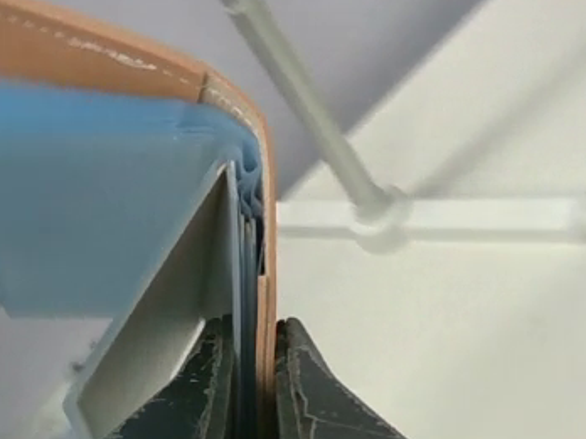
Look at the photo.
The z-distance from the camera to the light blue pockets at [59, 197] is 14.4 cm.
In the comparison between the point at [561, 0] and the pink cover at [59, 27], the closer to the camera is the pink cover at [59, 27].
Measured in 3D, the distance from the pink cover at [59, 27] to the point at [561, 382] is 45.1 cm.
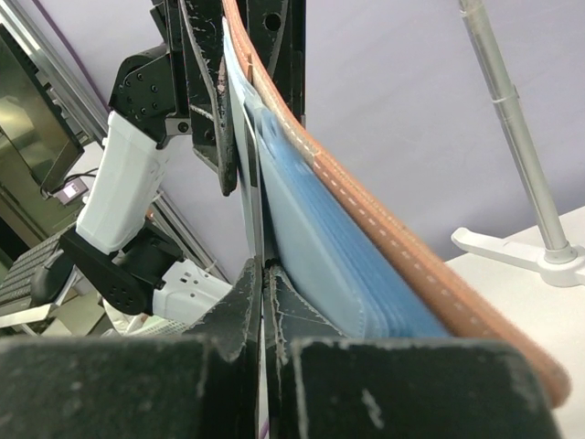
The z-distance from the camera to the point at [169, 103] is 29.7 cm.
In the comparison between the point at [283, 341] and the point at [339, 91], the closer to the camera is the point at [283, 341].
Measured in 3D, the distance from the point at [169, 103] to the point at [53, 243] is 46.9 cm.
